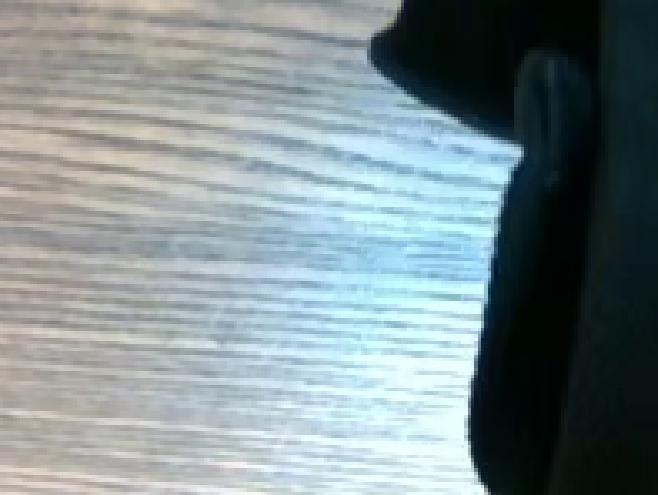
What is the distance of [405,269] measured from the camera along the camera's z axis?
7.57 inches

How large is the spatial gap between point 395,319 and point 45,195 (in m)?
0.063

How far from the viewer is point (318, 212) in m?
0.189

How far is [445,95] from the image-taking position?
6.60 inches

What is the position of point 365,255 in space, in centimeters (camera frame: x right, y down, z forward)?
(0.7, 0.1, 19.2)

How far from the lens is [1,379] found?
0.745 feet

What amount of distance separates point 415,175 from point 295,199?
21 millimetres

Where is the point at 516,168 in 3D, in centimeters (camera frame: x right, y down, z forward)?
(2.9, -1.2, 16.3)

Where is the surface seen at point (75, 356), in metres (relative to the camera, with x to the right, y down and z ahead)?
(-0.046, 0.020, 0.219)

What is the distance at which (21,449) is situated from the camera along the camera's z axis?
0.238m

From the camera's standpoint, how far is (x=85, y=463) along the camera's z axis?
0.777ft

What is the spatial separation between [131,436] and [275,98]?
0.280 ft

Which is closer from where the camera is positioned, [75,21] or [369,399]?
[75,21]

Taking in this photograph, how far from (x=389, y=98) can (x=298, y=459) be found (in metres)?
0.085

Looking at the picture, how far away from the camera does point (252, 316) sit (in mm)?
205

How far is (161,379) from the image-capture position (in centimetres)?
21.9

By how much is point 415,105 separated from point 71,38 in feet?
0.176

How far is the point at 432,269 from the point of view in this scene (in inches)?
7.52

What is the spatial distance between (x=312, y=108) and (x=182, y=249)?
0.039 meters
